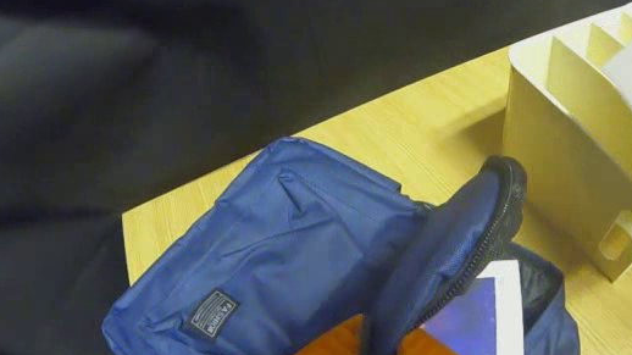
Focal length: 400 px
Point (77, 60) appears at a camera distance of 30.3 centimetres.
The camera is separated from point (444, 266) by 13.2 centimetres.
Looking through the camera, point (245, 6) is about 35.3 centimetres away.
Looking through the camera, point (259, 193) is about 40.2 centimetres away.
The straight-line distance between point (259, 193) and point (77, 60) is 24.0 centimetres.
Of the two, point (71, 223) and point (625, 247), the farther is point (71, 223).
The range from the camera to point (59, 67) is 29.7 centimetres.
